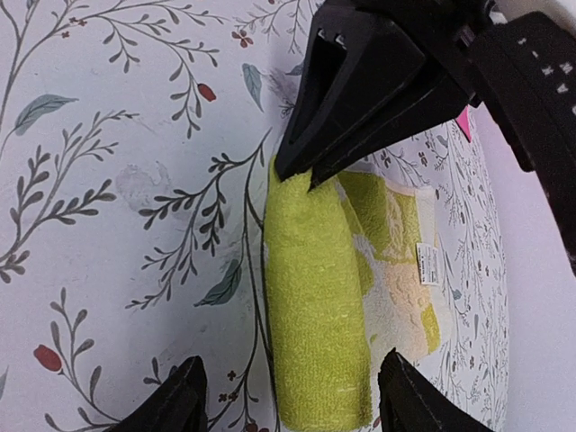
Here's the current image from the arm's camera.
How far is the spot at pixel (201,412) from me, looking through this camera?
A) 8.4 cm
B) 15.5 cm
A
Depth to the spot at pixel (315,70), please.
A) 12.5 cm
B) 6.3 cm
C) 3.2 cm
D) 24.7 cm
A
Which one is more in the foreground, the spot at pixel (227,150) or the spot at pixel (541,256)?
A) the spot at pixel (227,150)
B) the spot at pixel (541,256)
A
whats closer to the camera the spot at pixel (400,412) or the spot at pixel (331,227)
A) the spot at pixel (331,227)
B) the spot at pixel (400,412)
B
What's the z-distance of the spot at pixel (529,184) from the camera?
A) 148.6 cm
B) 82.1 cm
C) 268.8 cm
D) 45.4 cm
D
Tell me the distance between the spot at pixel (315,70) and the spot at pixel (227,150).
A) 2.6 cm
B) 5.5 cm
C) 8.0 cm
D) 3.8 cm
B
